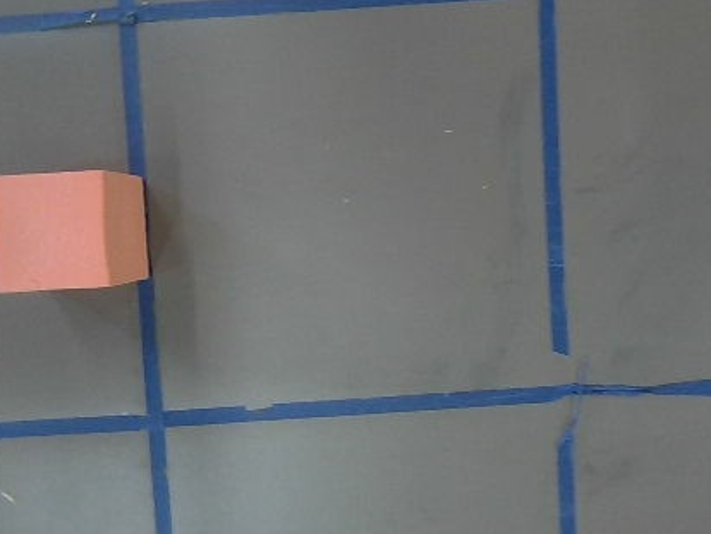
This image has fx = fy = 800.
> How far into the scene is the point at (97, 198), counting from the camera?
Somewhere near 417 mm.
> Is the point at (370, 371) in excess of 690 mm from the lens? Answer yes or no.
No
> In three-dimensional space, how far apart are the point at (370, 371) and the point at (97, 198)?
Roughly 181 mm in a straight line.
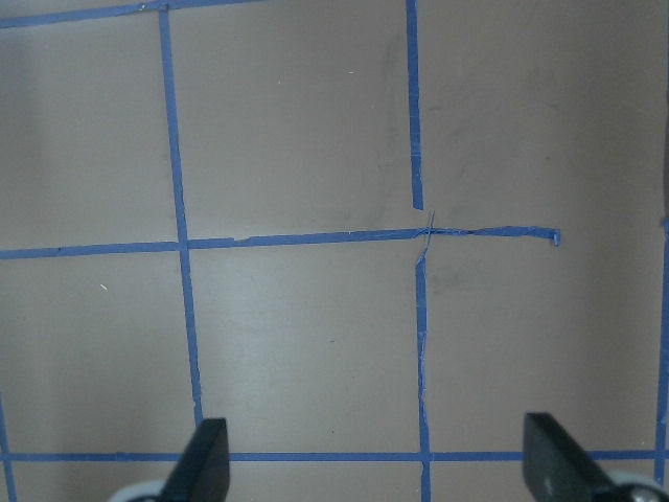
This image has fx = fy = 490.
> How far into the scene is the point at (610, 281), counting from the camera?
Somewhere near 475 mm.
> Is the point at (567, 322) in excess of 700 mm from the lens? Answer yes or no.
No
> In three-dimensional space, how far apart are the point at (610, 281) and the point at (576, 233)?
Roughly 59 mm in a straight line.
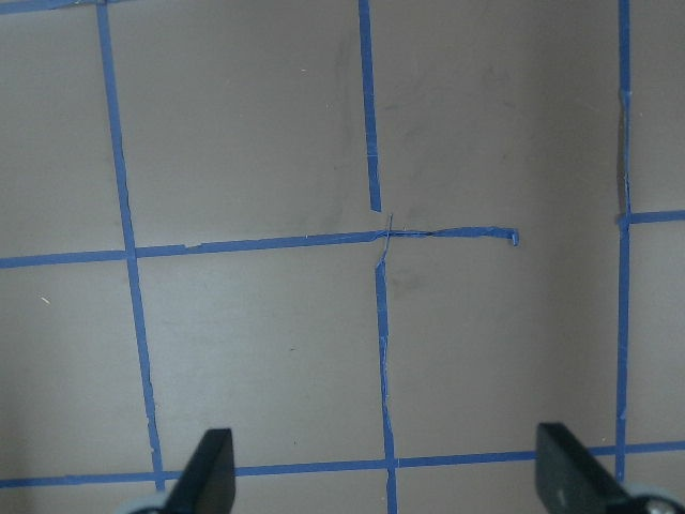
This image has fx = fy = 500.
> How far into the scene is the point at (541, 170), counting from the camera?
Somewhere near 473 mm.
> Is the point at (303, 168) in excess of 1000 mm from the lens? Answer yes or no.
No
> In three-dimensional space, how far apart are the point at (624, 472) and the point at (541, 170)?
Roughly 328 mm in a straight line.
